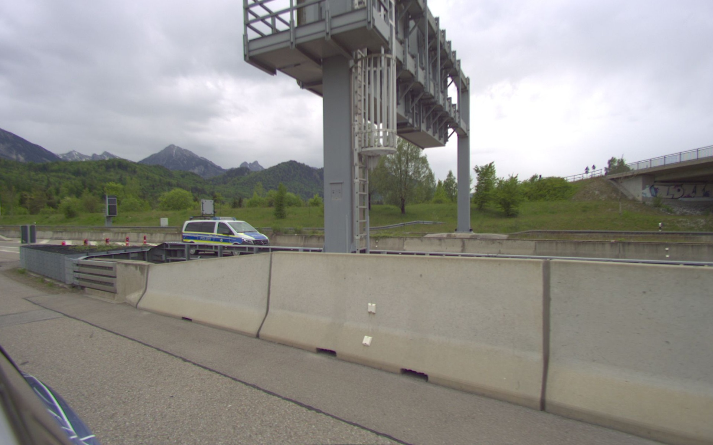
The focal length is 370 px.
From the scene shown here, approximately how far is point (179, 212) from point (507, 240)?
66.2m

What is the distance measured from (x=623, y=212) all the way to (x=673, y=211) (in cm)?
931

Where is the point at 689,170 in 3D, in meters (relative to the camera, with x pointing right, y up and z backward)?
(40.01, 5.84, -43.77)

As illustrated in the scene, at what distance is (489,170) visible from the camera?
50.5 meters

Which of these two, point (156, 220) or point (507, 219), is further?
point (156, 220)

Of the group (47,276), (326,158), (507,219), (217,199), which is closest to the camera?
(326,158)

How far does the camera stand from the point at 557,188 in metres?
56.0

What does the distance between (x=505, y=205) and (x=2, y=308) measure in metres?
48.4

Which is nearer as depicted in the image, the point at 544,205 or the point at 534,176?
the point at 544,205

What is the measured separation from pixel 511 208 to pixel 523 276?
39183 mm

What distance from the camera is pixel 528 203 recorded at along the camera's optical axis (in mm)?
52582

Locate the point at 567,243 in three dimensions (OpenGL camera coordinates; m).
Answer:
(10.60, -1.04, -18.16)

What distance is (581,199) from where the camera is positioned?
53.1 m

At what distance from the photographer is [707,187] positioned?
47245mm

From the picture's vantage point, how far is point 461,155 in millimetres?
21007

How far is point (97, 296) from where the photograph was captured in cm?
853

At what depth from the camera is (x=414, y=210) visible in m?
55.0

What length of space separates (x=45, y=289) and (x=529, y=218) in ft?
144

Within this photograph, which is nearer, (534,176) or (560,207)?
(560,207)

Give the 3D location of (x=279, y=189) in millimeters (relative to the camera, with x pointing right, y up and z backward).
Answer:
(-10851, 4700, -56478)

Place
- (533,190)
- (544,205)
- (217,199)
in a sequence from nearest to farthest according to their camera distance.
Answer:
(544,205)
(533,190)
(217,199)

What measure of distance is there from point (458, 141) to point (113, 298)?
18.2 meters

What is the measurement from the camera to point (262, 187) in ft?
262
